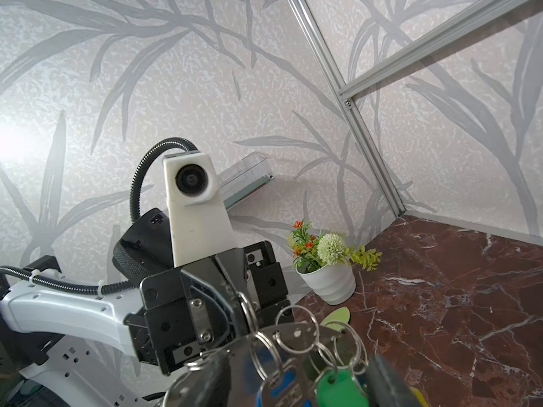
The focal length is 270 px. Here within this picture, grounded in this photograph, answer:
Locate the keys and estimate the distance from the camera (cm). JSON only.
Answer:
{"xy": [297, 401], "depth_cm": 10.8}

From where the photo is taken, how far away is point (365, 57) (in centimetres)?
64.4

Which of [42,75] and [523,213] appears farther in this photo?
[42,75]

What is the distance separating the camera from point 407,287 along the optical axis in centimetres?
55.5

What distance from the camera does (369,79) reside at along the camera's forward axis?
63.0 centimetres

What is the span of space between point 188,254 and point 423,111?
1.927 feet

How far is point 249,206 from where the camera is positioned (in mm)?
797

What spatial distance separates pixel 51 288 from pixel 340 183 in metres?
0.706

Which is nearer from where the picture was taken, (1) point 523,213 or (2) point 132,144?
(1) point 523,213

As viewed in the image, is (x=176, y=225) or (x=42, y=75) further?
(x=42, y=75)

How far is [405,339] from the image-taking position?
460mm

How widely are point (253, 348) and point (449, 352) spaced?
429 millimetres

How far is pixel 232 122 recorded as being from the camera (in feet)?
2.508

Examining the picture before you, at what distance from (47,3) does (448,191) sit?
101.9 cm

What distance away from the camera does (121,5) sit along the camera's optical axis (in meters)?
0.690

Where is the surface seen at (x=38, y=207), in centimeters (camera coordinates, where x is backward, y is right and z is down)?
(-70.6, -56.0, 0.9)

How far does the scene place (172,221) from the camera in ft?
0.668

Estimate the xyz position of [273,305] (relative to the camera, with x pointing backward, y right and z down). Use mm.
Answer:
(-210, 2, 75)
